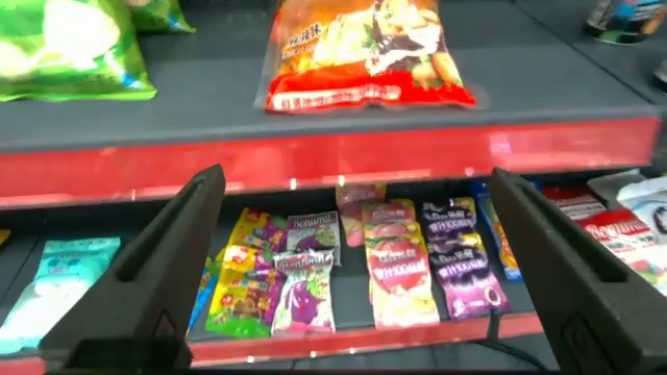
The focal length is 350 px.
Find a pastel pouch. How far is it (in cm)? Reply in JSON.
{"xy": [304, 314], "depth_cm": 57.9}
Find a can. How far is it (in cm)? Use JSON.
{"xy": [623, 20], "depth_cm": 37.8}
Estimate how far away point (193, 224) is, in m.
0.10
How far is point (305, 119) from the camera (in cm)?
28.3
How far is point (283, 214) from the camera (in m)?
0.73
